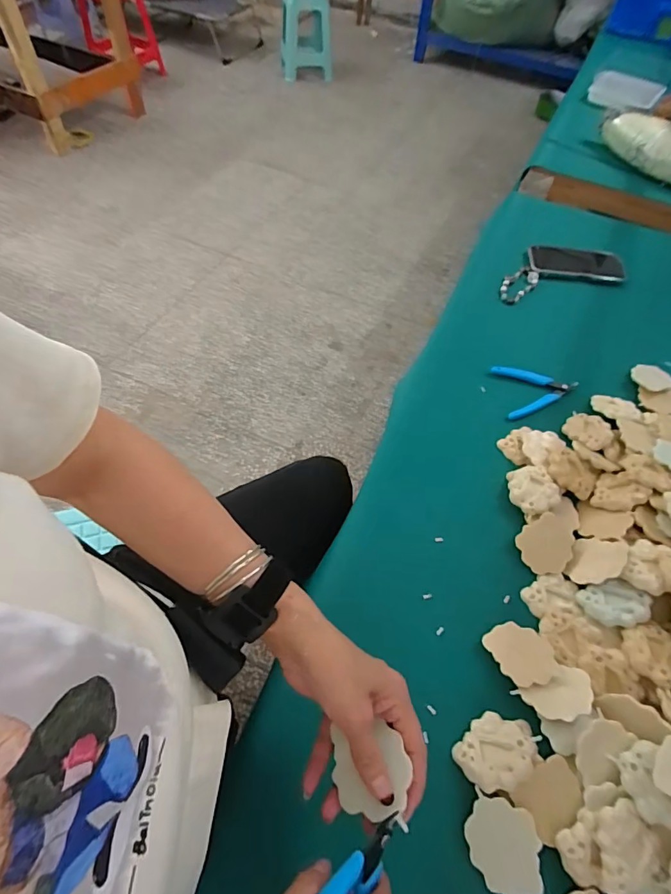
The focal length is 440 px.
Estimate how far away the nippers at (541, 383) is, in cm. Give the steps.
Opposite edges: (488, 371), (576, 385)
Actual size parallel to the image plane ≈ 13.0 cm
Apparent size = √((576 - 488)² + (385 - 371)²) = 89 px
Distance from the camera = focal length × actual size / apparent size = 440 × 13.0 / 89 = 64.3 cm
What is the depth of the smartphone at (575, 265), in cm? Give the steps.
Opposite edges: (526, 259), (623, 269)
Actual size parallel to the image plane ≈ 18.1 cm
Apparent size = √((623 - 526)² + (269 - 259)²) = 98 px
Distance from the camera = focal length × actual size / apparent size = 440 × 18.1 / 98 = 81.3 cm
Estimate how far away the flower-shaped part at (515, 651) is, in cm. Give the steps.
Opposite edges: (493, 627), (549, 683)
Actual size parallel to the image plane ≈ 7.9 cm
Apparent size = √((549 - 493)² + (683 - 627)²) = 79 px
Distance from the camera = focal length × actual size / apparent size = 440 × 7.9 / 79 = 44.0 cm
